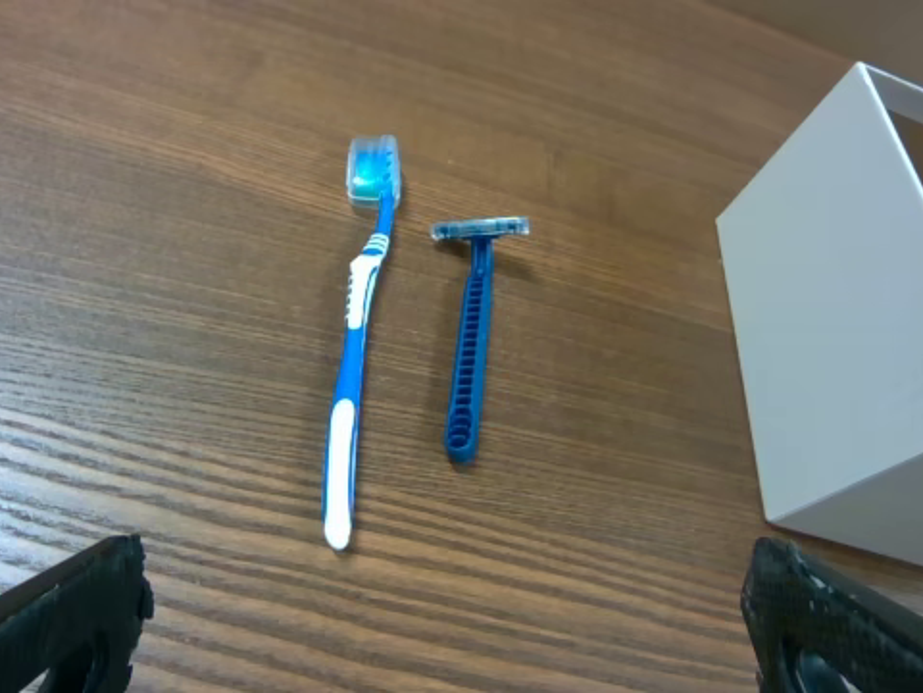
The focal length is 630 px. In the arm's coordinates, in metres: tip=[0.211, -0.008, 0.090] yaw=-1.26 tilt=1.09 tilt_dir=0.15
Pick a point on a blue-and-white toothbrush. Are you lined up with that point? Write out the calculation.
Blue-and-white toothbrush: at (374, 170)
Spot straight below the gripper: (337, 667)
Error right in the image ~ -0.007 m, ignoring height (the point only appears right of the landing spot because of the viewpoint)
Error up in the image ~ 0.200 m
Image right, in the arm's axes = (cos(yaw), sin(yaw)) = (cos(-1.26), sin(-1.26)) = (0.306, -0.952)
Image up, in the arm's axes = (-sin(yaw), cos(yaw)) = (0.952, 0.306)
Move = error right * image right + error up * image up = -0.007 * (0.306, -0.952) + 0.200 * (0.952, 0.306) = (0.188, 0.068) m
Goal = tip + move = (0.211, -0.008) + (0.188, 0.068) = (0.399, 0.060) m
Length of the move = sqrt(0.188**2 + 0.068**2) = 0.200 m
Lined up (within 0.02 m)? 0.200 >= 0.02, so no
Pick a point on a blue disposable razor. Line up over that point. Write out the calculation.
Blue disposable razor: at (479, 231)
Spot straight below the gripper: (337, 667)
Error right in the image ~ 0.042 m
Error up in the image ~ 0.173 m
Image right, in the arm's axes = (cos(yaw), sin(yaw)) = (cos(-1.26), sin(-1.26)) = (0.306, -0.952)
Image up, in the arm's axes = (-sin(yaw), cos(yaw)) = (0.952, 0.306)
Move = error right * image right + error up * image up = 0.042 * (0.306, -0.952) + 0.173 * (0.952, 0.306) = (0.178, 0.013) m
Goal = tip + move = (0.211, -0.008) + (0.178, 0.013) = (0.389, 0.005) m
Length of the move = sqrt(0.178**2 + 0.013**2) = 0.178 m
Lined up before moving (within 0.02 m)? 0.178 >= 0.02, so no
